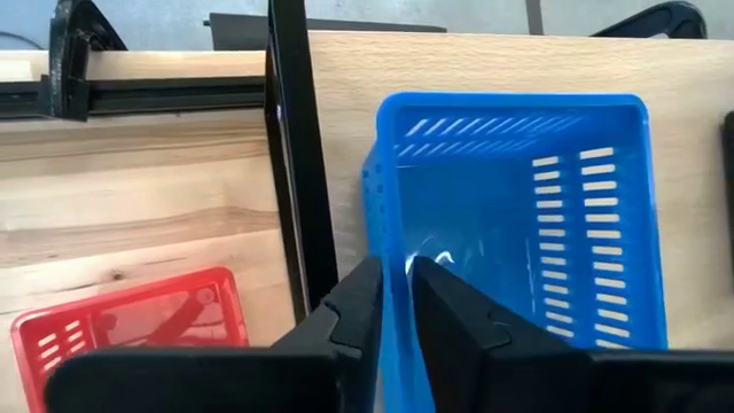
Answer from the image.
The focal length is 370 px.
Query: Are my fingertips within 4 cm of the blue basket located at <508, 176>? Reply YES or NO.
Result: NO
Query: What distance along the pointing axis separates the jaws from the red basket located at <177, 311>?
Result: Approx. 13.2 cm.
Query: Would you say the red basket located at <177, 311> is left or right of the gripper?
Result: Left!
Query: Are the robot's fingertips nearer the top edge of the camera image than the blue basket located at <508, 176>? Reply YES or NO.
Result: NO.
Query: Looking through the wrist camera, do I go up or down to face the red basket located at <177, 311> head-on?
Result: Down from the camera's view.
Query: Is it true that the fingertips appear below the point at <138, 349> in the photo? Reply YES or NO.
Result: NO.
